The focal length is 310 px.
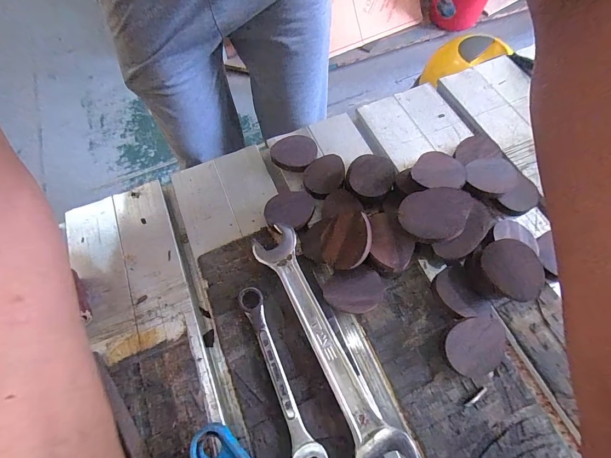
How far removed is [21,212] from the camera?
0.576 ft

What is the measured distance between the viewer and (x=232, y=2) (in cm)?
46.2

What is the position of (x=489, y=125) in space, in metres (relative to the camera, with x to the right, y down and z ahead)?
(0.184, -0.104, 0.314)

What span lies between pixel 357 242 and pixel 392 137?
0.467 ft

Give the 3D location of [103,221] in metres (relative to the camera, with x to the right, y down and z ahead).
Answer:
(-0.184, -0.007, 0.285)

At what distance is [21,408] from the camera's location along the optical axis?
0.397ft

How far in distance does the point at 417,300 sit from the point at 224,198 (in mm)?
189

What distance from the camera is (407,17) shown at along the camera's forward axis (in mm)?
1386

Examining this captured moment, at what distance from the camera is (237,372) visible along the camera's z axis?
8.86 inches

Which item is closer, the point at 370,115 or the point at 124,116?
the point at 370,115

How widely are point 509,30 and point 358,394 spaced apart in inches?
71.56

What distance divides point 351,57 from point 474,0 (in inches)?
21.83

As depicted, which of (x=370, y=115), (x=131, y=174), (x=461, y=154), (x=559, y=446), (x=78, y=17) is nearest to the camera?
(x=559, y=446)

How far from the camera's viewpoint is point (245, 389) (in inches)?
8.67

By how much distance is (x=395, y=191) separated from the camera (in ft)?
0.86

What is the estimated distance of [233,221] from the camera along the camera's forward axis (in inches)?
11.01

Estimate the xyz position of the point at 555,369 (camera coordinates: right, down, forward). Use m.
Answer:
(0.174, 0.098, 0.218)

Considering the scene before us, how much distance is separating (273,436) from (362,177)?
0.672 ft

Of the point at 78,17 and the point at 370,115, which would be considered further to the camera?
the point at 78,17

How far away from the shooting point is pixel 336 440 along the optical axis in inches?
8.02

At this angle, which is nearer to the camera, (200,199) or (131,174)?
(200,199)

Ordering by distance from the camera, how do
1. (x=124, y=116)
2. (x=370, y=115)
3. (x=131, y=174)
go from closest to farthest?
(x=370, y=115) < (x=131, y=174) < (x=124, y=116)

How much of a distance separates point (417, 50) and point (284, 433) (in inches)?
62.89
